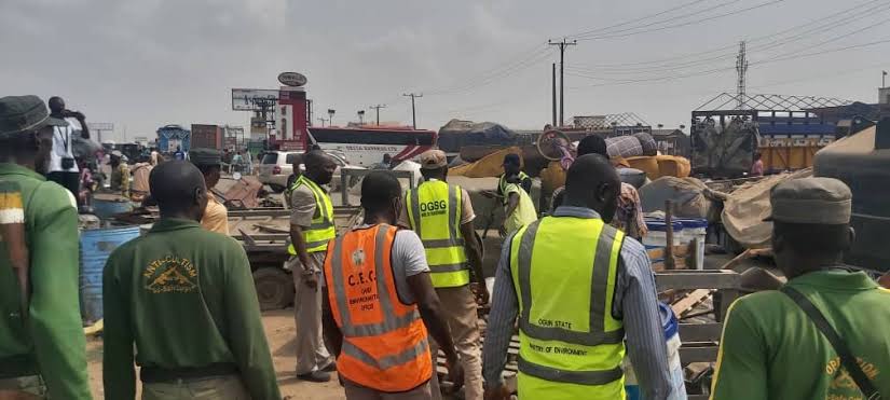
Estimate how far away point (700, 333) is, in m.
4.215
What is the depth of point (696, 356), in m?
4.160
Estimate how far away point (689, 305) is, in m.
5.035
